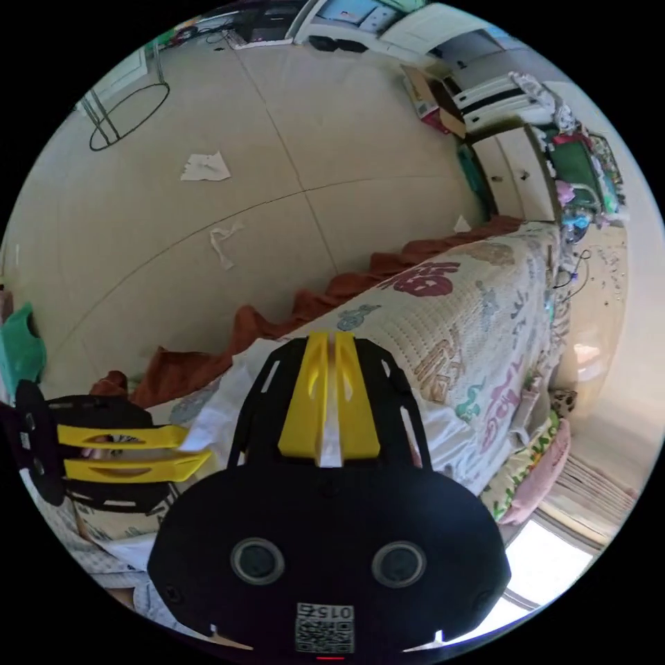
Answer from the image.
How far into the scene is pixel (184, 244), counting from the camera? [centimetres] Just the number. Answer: 39.9
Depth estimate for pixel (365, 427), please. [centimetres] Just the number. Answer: 6.5
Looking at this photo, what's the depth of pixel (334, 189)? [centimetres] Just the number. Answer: 51.5
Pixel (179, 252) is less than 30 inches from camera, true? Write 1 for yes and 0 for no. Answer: 1
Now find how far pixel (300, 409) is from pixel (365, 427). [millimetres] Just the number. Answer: 26
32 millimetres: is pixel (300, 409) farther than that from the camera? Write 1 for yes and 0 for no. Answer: 1
